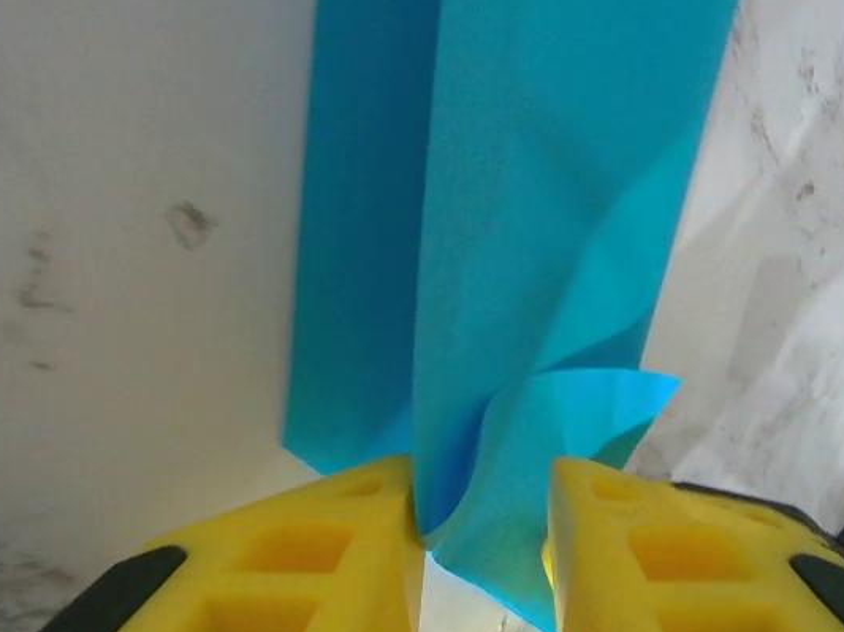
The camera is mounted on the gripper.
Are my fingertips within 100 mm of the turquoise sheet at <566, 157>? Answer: Yes
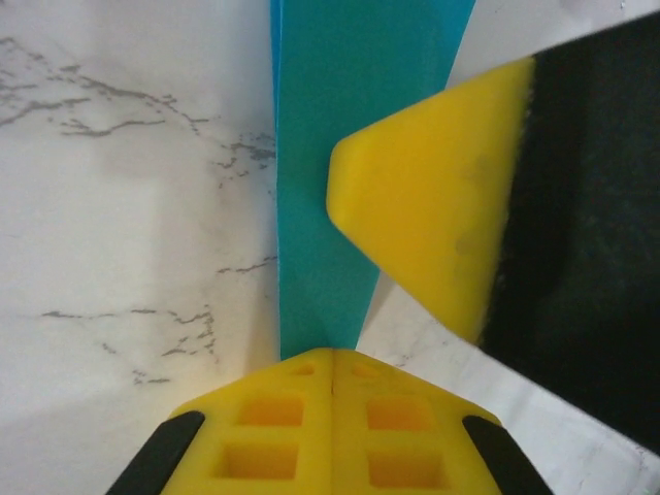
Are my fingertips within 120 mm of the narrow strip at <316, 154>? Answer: Yes
